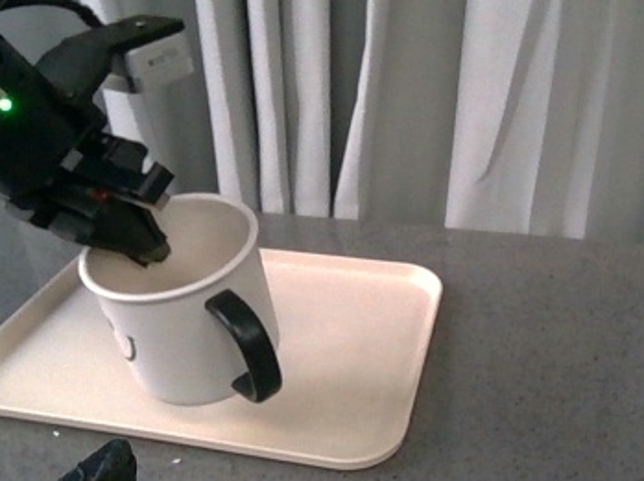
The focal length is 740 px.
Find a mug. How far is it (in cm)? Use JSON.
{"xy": [192, 323], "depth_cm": 38.4}
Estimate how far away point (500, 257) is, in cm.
63.4
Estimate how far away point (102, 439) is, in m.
0.443
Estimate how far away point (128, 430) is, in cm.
44.1
